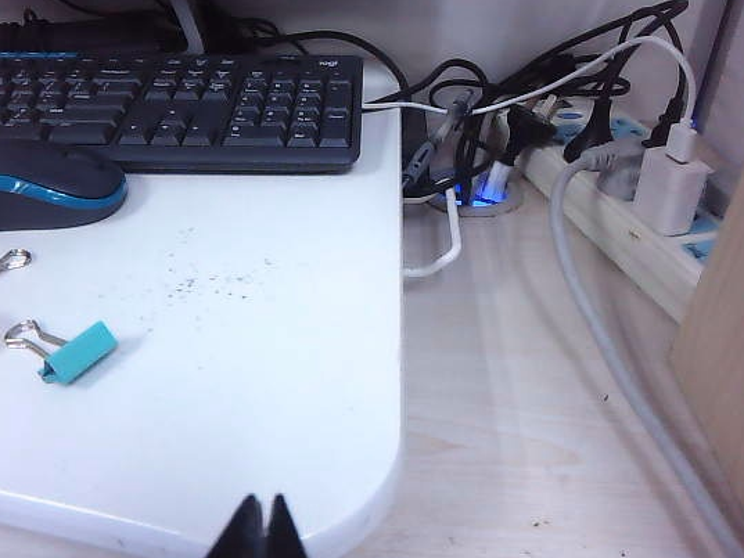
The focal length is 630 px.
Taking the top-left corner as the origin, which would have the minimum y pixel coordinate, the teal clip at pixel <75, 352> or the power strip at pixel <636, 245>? the power strip
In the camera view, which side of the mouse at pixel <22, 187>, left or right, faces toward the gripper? right
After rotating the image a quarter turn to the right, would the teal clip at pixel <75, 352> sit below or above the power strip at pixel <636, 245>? above
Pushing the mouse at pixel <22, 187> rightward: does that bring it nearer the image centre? yes
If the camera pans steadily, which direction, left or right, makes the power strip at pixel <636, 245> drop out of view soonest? left
